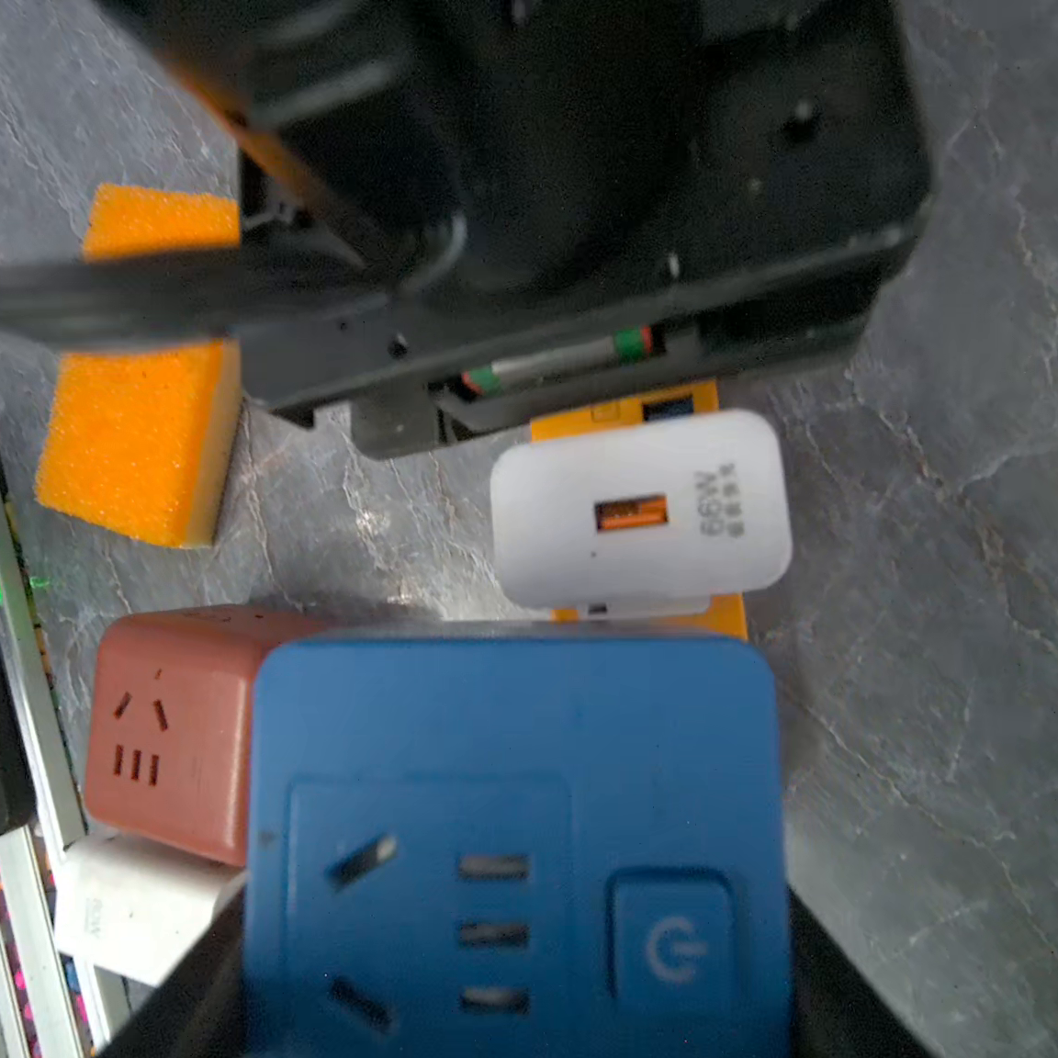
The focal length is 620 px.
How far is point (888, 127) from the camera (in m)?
0.07
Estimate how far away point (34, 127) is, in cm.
26.3
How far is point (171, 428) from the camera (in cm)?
21.2
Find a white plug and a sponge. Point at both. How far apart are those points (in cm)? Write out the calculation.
White plug: at (642, 516), depth ~ 10.4 cm
Sponge: at (137, 429), depth ~ 21.7 cm
Difference across the image ~ 15.5 cm
Depth difference = 21.7 - 10.4 = 11.3 cm
Distance = sqrt(difference across the image**2 + depth difference**2) = sqrt(15.5**2 + 11.3**2) = 19.2 cm
